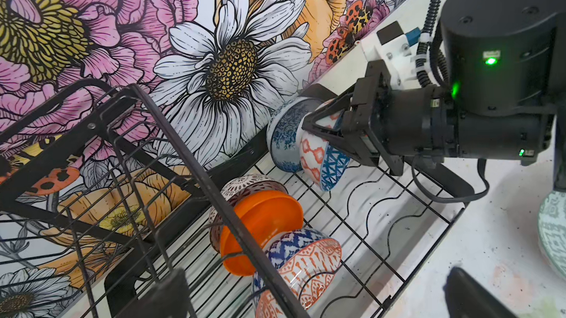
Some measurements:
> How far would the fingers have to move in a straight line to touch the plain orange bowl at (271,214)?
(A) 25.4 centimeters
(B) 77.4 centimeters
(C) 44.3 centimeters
A
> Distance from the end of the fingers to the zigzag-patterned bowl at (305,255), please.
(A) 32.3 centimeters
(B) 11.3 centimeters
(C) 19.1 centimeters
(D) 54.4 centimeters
C
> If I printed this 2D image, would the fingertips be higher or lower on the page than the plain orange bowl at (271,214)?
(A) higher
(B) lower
B
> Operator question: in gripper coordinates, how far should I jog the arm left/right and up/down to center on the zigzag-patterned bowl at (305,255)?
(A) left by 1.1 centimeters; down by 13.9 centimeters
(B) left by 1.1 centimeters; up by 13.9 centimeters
A
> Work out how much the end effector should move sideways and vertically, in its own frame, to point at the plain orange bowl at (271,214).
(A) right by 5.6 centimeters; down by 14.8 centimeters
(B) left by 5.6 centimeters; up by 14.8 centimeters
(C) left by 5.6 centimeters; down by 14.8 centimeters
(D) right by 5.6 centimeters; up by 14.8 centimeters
C
